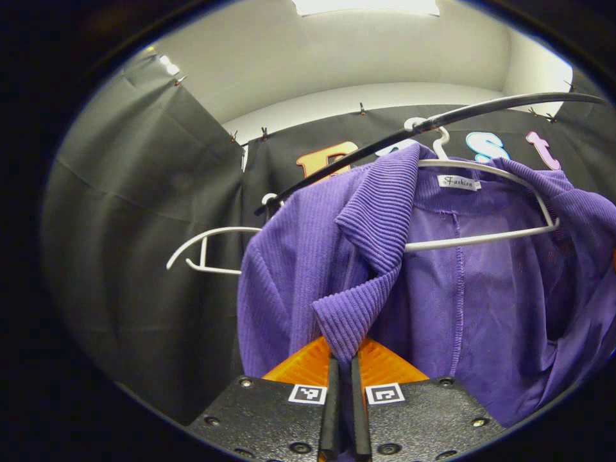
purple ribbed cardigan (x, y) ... 323,256
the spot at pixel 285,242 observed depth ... 14.7 cm.
